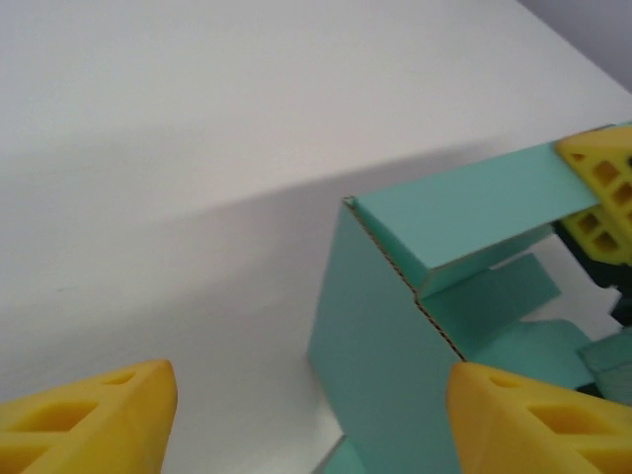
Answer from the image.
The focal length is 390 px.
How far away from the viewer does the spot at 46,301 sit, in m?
about 0.179 metres
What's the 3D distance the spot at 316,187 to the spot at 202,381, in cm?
about 14.5 centimetres
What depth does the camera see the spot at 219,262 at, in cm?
about 21.6 centimetres
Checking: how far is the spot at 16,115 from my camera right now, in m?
about 0.230 metres
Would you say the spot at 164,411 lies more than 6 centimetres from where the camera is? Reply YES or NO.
YES
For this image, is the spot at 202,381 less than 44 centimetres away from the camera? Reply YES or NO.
YES
